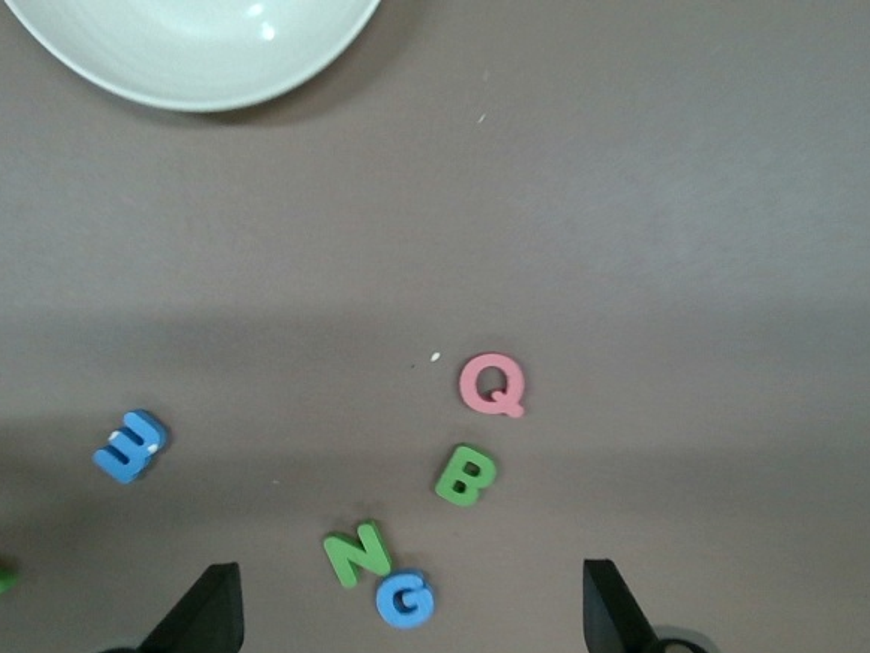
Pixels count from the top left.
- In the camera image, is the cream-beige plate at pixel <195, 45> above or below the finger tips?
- The cream-beige plate at pixel <195, 45> appears above the finger tips in the camera image.
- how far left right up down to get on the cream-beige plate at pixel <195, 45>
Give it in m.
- Just 0.111 metres to the left and 0.197 metres up.
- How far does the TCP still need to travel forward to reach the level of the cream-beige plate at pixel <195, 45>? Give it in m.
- Close to 0.137 metres.
